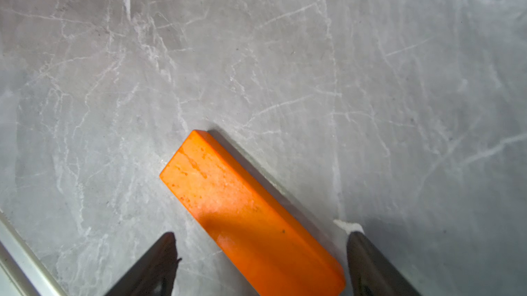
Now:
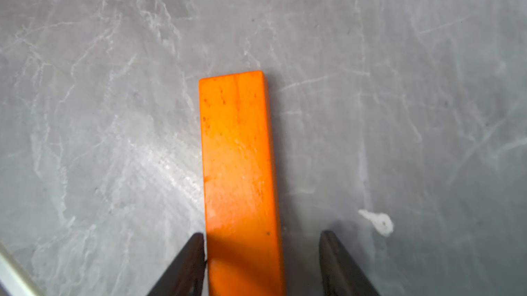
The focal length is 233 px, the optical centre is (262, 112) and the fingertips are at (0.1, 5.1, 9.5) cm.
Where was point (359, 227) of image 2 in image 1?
[334, 236]
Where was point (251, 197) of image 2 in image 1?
[234, 209]
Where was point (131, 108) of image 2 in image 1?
[135, 131]
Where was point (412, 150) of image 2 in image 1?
[381, 164]
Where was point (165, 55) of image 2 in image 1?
[163, 83]
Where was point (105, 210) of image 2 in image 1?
[115, 222]
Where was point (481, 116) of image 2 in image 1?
[445, 131]
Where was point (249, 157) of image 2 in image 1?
[230, 174]
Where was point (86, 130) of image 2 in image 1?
[98, 151]
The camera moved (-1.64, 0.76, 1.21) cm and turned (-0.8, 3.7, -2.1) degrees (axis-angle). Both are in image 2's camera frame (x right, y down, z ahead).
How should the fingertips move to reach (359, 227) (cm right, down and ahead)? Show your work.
In image 1: (334, 236)
Lens distortion: small
With the camera's turn undone = (334, 236) rotated by (0.8, -3.7, 2.1) degrees = (313, 232)
Disparity in x = 313 − 359 = -46 px
Pixels from centre = 313 − 262 = 51 px
Depth = (focal length × move right − pixels from centre × move ahead) / disparity = (233 × (-1.64) − 51 × 1.21) / (-46) = (-382.12 − 61.71) / (-46) = -443.83 / (-46) = 9.6 cm
Right of the camera ≈ 4.0 cm
Down from the camera ≈ 4.5 cm
Offset = (right, down, depth) − fingertips = (4.0, 4.5, 9.6) − (0.1, 5.1, 9.5) = (3.9, -0.6, 0.1) cm
Between the fingers? maybe
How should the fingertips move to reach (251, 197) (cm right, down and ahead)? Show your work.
In image 1: (234, 209)
Lens distortion: small
With the camera's turn undone = (234, 209) rotated by (0.8, -3.7, 2.1) degrees = (215, 205)
Disparity in x = 215 − 251 = -36 px
Pixels from centre = 215 − 262 = -47 px
Depth = (focal length × move right − pixels from centre × move ahead) / disparity = (233 × (-1.64) − (-47) × 1.21) / (-36) = (-382.12 − (-56.87)) / (-36) = -325.25 / (-36) = 9.0 cm
Right of the camera ≈ -0.4 cm
Down from the camera ≈ 3.1 cm
Offset = (right, down, depth) − fingertips = (-0.4, 3.1, 9.0) − (0.1, 5.1, 9.5) = (-0.5, -2.0, -0.5) cm
Between the fingers? no
